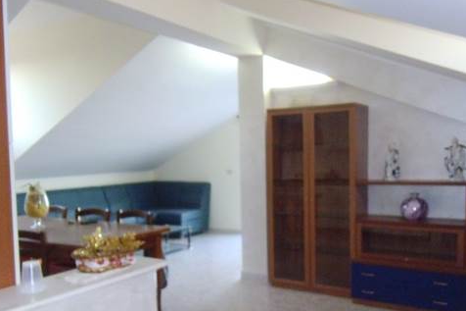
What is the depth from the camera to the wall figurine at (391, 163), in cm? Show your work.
Edge pixels: (392, 142), (392, 180)
Real size across the line of sight ≈ 35.2 cm
Size in pixels = 180 - 142 = 38 px
Focal length ≈ 470 px
Depth = focal length · real size / size in pixels = 470 · 35.2 / 38 = 435.4 cm
